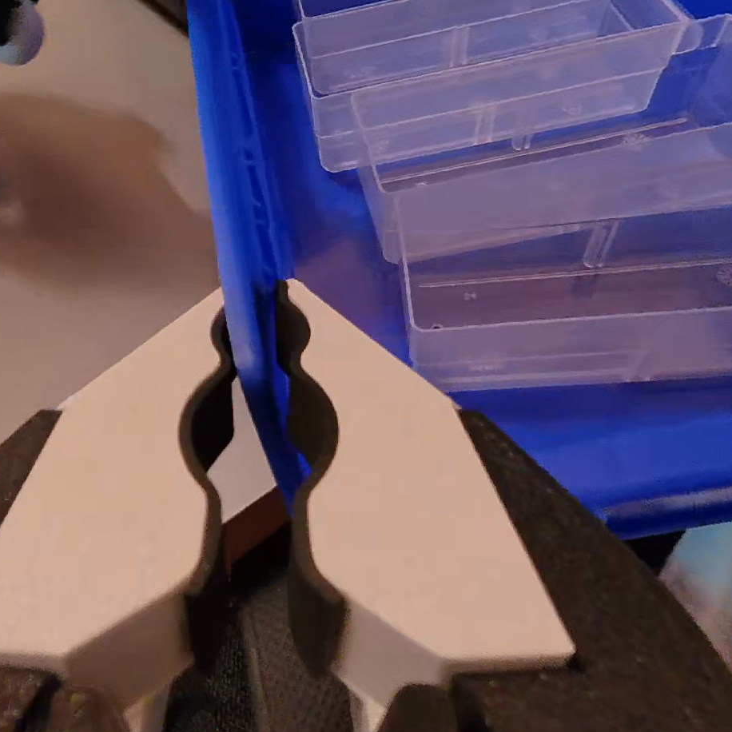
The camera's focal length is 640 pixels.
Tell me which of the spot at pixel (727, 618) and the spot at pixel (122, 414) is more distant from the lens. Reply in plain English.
Probably the spot at pixel (727, 618).
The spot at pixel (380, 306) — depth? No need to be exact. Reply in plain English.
I'd estimate 23 cm.
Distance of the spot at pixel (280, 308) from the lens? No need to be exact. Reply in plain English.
Its depth is about 12 cm.
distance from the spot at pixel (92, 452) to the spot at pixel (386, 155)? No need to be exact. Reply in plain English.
It's about 21 cm.
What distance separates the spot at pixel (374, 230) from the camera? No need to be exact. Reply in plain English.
It's 25 cm away.
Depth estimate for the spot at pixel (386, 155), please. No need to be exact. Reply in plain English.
Estimated at 27 cm.
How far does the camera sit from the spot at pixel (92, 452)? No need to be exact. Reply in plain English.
I'd say 8 cm.
